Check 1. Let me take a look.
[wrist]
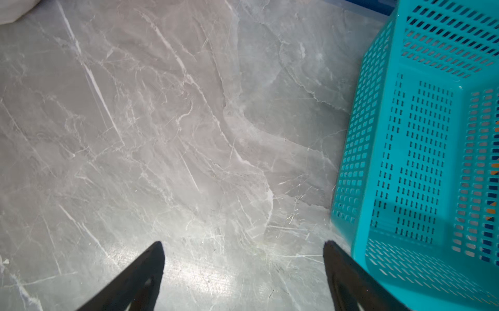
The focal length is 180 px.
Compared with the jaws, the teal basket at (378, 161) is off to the right.
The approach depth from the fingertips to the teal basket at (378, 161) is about 92 mm.
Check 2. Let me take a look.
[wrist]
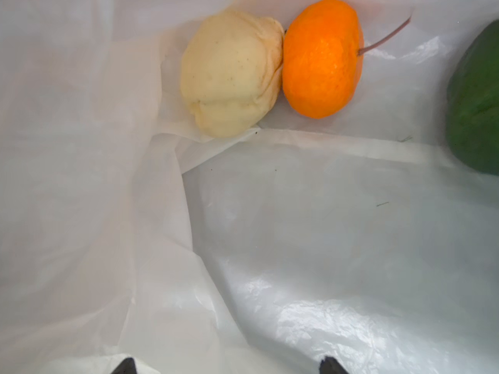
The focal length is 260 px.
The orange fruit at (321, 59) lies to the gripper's right.
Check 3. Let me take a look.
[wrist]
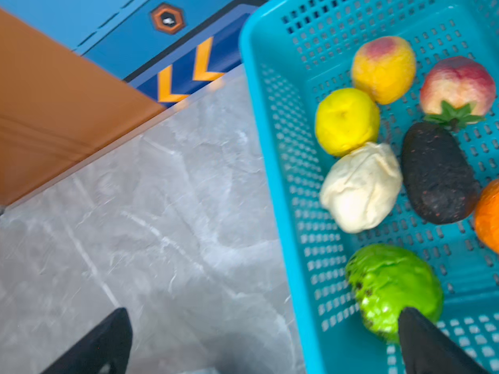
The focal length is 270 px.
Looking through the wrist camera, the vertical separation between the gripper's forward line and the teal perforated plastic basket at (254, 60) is 55 mm up.
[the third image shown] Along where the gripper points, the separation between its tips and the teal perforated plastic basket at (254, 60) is 241 mm.
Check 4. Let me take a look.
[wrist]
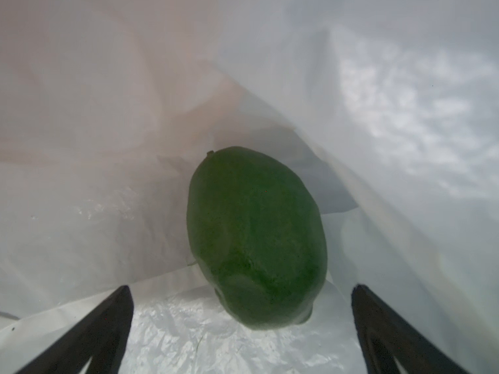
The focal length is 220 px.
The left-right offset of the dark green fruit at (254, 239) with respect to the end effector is 7 mm to the right.
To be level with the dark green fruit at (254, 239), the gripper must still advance 13 mm.
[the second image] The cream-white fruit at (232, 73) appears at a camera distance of 159 mm.
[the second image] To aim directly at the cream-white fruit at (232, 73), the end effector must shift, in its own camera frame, up.
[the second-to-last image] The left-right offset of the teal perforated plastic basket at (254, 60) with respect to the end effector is 7 mm to the left.
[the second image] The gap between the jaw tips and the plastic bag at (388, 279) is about 142 mm.
